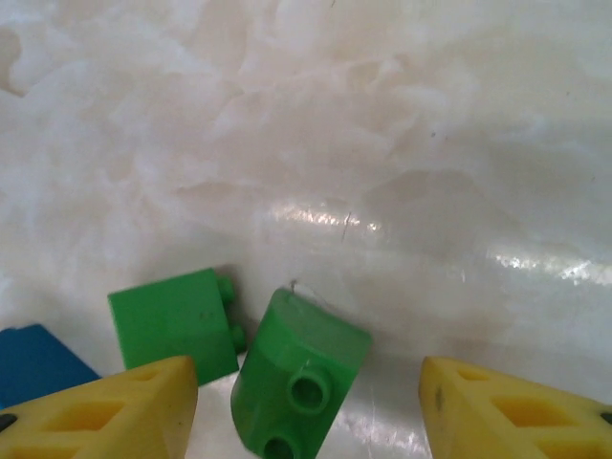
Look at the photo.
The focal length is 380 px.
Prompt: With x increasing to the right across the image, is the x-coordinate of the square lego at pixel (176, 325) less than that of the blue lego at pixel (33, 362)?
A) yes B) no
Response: B

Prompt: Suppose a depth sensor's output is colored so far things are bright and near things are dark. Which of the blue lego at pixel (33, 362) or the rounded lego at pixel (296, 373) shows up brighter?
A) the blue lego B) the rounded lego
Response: A

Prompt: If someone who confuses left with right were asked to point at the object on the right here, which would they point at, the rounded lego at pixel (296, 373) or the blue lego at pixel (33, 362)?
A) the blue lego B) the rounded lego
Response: A

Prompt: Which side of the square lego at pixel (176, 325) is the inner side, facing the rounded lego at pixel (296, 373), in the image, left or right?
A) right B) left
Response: A

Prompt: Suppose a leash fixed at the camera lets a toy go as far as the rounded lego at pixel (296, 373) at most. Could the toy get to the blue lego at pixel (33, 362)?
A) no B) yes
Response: A

